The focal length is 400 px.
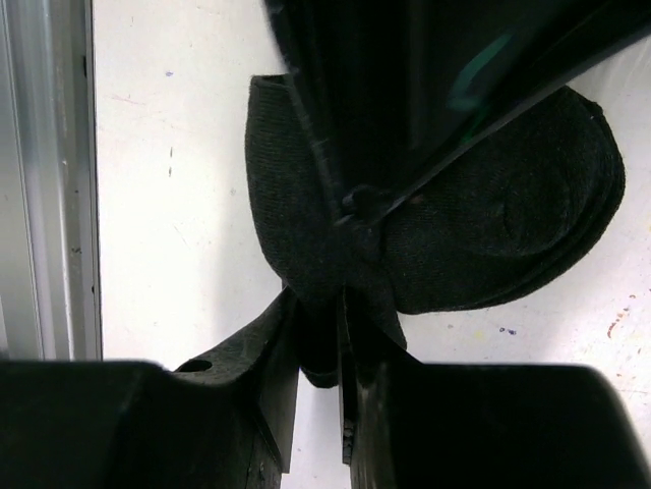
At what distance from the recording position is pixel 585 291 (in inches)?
5.76

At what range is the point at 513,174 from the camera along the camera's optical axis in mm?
125

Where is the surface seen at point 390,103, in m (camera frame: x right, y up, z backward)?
(0.012, 0.031, -0.088)

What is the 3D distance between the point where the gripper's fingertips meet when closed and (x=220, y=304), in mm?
56

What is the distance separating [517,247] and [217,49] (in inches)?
4.84

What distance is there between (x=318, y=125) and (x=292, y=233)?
4.0cm

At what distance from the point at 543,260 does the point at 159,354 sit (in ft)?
0.58

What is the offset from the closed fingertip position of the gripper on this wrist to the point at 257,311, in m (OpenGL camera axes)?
(-0.028, -0.012, -0.028)

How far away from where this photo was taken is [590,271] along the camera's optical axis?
5.64 inches

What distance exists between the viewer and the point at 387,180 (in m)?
0.10

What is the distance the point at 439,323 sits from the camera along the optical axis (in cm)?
16.2

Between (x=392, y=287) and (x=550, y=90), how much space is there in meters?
0.08

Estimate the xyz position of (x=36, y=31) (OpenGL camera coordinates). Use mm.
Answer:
(-112, 79, -149)

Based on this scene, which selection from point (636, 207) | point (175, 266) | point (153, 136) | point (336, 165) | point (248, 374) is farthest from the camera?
point (175, 266)

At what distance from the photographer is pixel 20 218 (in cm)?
18.2

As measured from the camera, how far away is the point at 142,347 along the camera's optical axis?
0.20 meters

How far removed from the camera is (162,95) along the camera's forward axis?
15.1 cm

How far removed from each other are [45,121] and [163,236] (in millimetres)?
66

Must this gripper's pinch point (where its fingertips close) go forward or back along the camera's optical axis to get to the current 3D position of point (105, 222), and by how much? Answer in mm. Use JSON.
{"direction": "forward", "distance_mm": 27}

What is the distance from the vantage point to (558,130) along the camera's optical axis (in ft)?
0.39

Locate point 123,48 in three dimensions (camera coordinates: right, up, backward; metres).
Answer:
(-0.078, 0.072, -0.147)

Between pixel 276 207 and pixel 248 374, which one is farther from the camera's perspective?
pixel 276 207

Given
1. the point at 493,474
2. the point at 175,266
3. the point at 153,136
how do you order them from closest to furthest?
the point at 493,474, the point at 153,136, the point at 175,266

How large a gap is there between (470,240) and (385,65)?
0.233 ft

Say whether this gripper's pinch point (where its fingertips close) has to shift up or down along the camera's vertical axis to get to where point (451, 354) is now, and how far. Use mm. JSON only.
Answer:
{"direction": "down", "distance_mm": 28}

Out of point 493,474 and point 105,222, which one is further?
point 105,222

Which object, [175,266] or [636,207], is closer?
[636,207]
